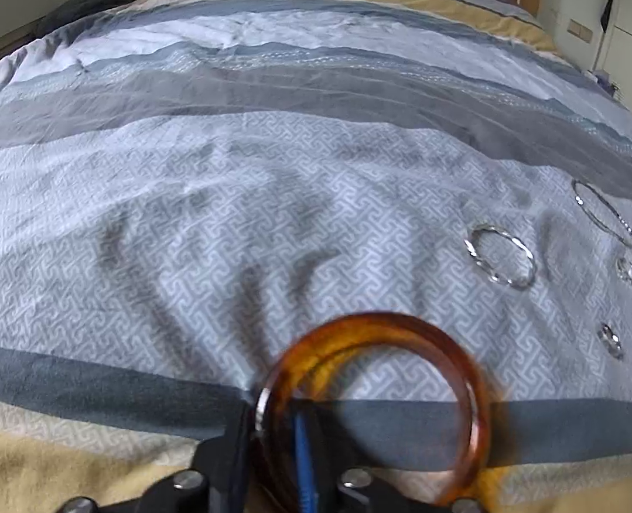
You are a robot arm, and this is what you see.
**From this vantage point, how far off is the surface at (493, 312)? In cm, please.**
13.0 cm, roughly.

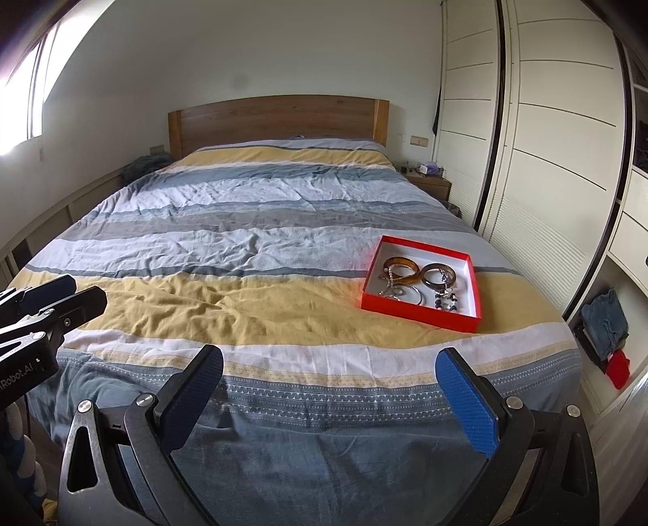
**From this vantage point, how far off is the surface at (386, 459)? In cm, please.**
21.1 cm, roughly.

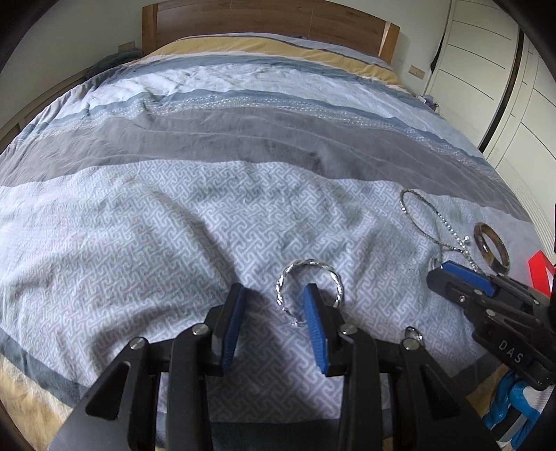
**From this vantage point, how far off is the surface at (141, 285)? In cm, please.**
9.6 cm, roughly.

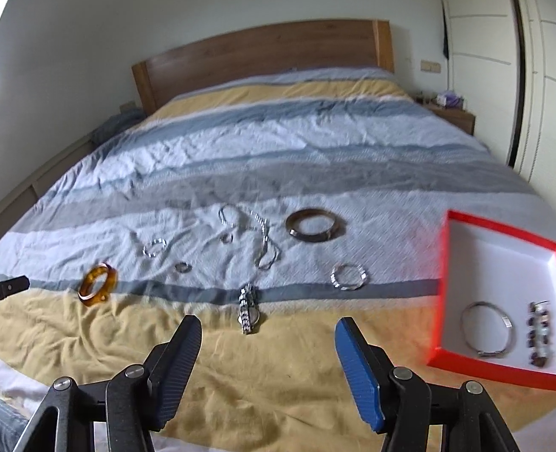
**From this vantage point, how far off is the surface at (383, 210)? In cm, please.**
36.8 cm, roughly.

